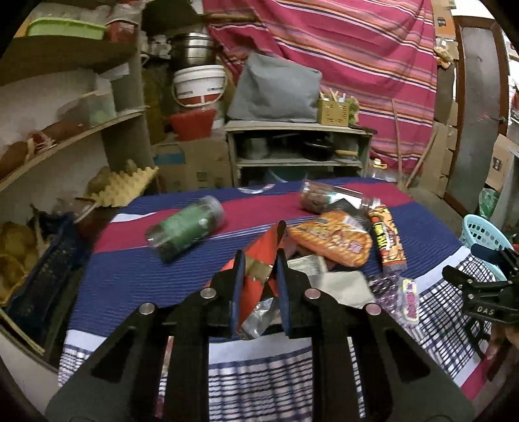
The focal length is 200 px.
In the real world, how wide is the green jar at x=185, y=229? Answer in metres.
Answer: 0.058
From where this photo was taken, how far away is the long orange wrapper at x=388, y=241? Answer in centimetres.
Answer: 24.0
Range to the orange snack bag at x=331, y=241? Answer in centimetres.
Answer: 24.9
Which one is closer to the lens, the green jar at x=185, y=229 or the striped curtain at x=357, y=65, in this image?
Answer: green jar
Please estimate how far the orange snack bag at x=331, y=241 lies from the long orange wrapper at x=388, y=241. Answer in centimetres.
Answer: 9.0
